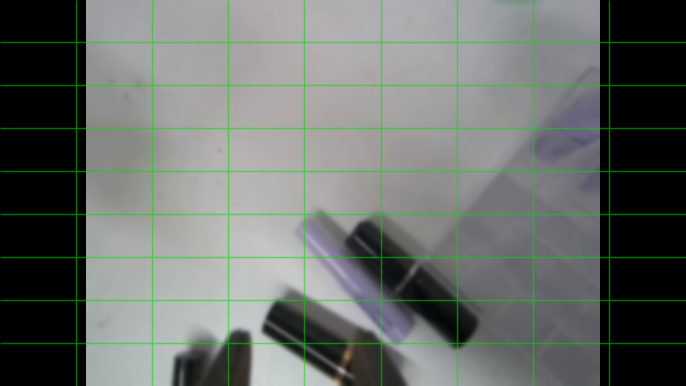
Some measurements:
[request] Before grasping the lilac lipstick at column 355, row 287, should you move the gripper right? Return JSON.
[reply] {"estimate": true}
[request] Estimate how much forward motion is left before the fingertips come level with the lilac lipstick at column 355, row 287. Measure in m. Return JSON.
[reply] {"estimate_m": 0.072}
